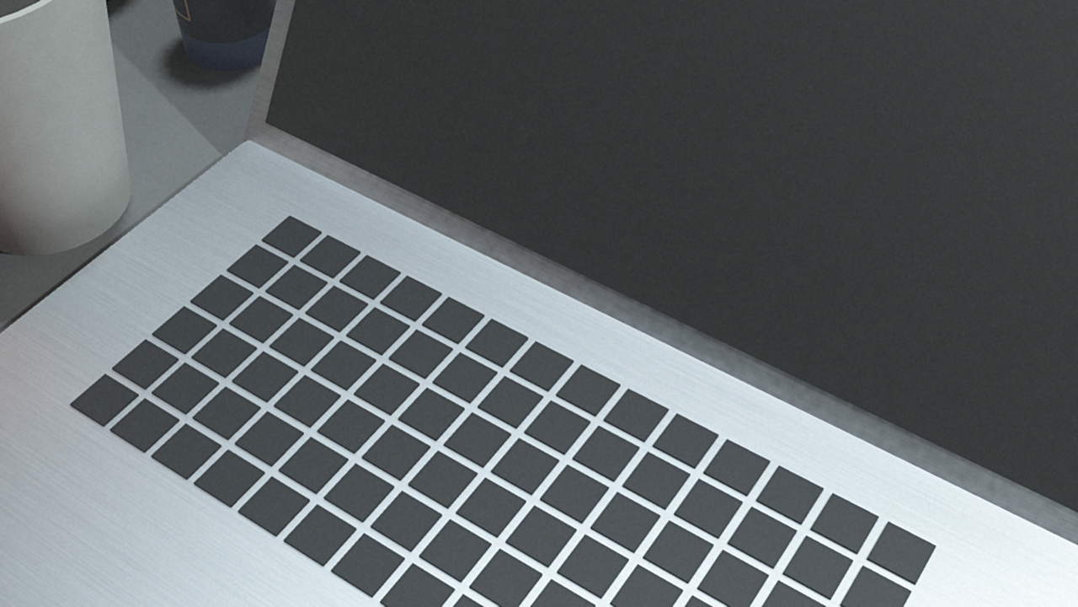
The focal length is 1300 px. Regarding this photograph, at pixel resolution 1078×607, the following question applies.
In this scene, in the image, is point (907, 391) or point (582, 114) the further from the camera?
point (582, 114)

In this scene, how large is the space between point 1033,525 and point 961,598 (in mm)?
38

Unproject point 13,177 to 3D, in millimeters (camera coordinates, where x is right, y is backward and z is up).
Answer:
(-189, -468, 45)

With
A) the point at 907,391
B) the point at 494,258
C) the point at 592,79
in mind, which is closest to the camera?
the point at 907,391

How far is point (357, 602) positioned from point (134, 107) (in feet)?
0.904

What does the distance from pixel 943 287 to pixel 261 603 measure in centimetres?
23.1

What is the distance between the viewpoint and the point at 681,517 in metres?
0.408

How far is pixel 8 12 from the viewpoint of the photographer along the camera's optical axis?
1.643ft

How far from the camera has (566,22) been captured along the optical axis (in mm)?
456

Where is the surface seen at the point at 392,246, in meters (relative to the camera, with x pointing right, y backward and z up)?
(-0.055, -0.490, 0.021)

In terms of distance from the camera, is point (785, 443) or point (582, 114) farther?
point (582, 114)

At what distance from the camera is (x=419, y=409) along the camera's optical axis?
1.433 ft

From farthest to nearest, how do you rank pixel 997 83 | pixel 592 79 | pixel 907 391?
1. pixel 592 79
2. pixel 907 391
3. pixel 997 83

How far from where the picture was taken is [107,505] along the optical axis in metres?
0.412

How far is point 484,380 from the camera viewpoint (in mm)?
445

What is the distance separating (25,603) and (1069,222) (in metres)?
0.331

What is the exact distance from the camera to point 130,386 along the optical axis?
44.4 cm

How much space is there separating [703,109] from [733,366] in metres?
0.088

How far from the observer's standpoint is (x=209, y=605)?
1.272 ft

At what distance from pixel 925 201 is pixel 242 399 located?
0.761 ft

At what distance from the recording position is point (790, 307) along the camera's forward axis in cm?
43.4

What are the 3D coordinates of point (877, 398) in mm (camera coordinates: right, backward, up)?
(110, -425, -31)
